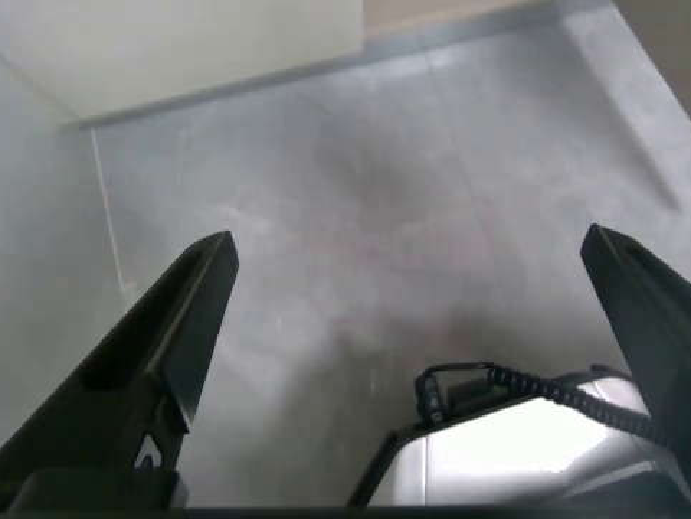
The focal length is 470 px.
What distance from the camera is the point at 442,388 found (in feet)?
1.596

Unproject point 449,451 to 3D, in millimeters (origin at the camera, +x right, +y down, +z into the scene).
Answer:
(98, 181, 432)

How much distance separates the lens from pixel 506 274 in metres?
0.707

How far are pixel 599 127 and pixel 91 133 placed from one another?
80.8cm

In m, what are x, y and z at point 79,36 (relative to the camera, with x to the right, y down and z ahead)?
(-0.277, -0.233, 0.510)

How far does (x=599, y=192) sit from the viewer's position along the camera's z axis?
0.728 meters

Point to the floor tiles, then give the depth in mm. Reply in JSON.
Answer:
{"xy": [421, 130], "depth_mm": 754}

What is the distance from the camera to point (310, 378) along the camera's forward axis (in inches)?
27.02

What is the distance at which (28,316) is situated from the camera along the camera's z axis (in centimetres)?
50.2

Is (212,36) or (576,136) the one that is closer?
(212,36)

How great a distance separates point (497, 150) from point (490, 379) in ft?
1.401

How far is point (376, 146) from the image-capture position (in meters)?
0.749

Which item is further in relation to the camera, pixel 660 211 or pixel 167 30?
pixel 660 211

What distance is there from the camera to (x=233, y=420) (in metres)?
0.679

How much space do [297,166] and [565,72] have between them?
477 millimetres

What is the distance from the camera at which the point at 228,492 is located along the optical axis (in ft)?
2.169

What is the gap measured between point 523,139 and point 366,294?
0.361m
